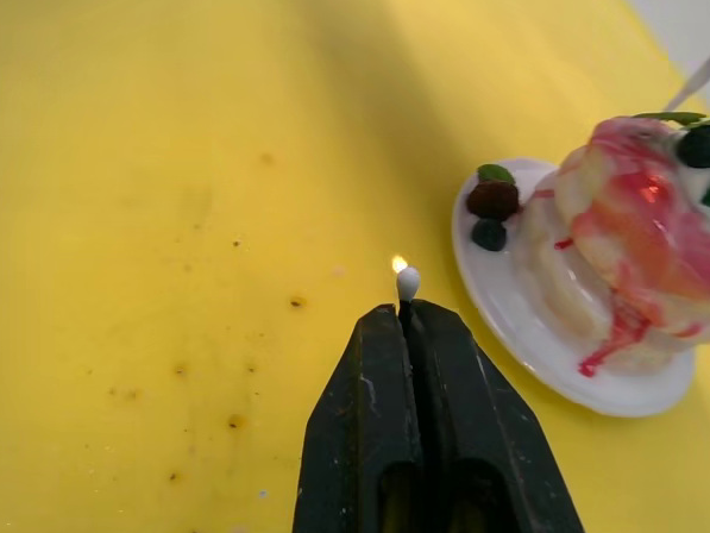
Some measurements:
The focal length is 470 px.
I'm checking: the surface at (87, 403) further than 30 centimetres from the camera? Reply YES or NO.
NO
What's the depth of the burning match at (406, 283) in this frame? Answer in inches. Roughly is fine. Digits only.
4
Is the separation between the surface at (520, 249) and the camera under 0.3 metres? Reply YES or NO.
YES
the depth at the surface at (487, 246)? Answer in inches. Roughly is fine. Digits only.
7
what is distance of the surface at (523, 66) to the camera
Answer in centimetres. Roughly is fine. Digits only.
31
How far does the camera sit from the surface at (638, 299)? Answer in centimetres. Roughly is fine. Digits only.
15
